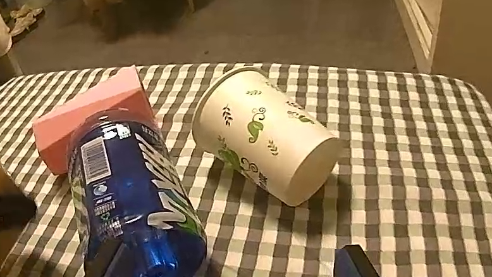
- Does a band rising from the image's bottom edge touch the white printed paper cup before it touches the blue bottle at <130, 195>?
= no
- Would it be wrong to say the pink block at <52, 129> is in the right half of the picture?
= yes
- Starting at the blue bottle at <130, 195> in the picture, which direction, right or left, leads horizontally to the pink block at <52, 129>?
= left
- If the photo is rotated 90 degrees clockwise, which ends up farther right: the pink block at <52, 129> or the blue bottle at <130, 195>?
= the pink block
